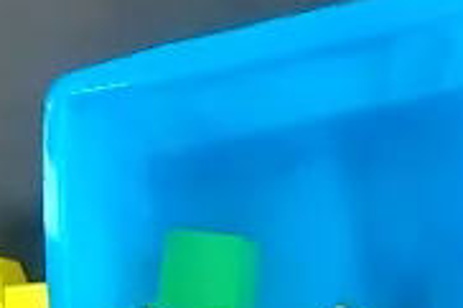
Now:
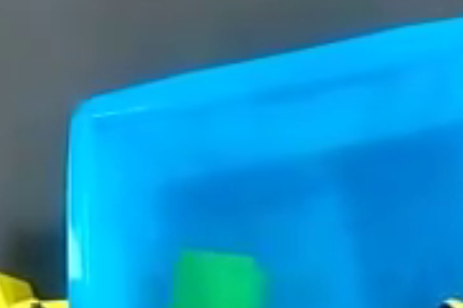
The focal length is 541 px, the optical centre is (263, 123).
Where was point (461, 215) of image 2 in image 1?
[462, 187]
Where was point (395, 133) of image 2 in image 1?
[392, 100]
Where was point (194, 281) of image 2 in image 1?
[182, 263]
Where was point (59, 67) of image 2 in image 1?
[44, 36]
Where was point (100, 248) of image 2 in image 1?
[82, 230]
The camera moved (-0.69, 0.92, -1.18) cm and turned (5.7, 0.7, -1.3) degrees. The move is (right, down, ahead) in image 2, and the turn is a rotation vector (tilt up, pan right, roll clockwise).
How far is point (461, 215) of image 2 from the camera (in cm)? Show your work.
Same point in image 1: (462, 187)
Lens distortion: too large to triangulate
Depth by eye ≈ 21.1 cm
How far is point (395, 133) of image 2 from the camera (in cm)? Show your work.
Same point in image 1: (392, 100)
Lens distortion: small
Corrected for the turn = (392, 100) rotated by (-5.7, -0.7, 1.3) degrees = (385, 157)
Parallax in y = 157 − 133 = 24 px
Pixels from centre = 157 − 123 = 34 px
Depth = (focal length × move down − pixels from centre × move ahead) / parallax = (541 × 0.92 − 34 × (-1.18)) / 24 = (497.72 − (-40.12)) / 24 = 537.84 / 24 = 22.4 cm
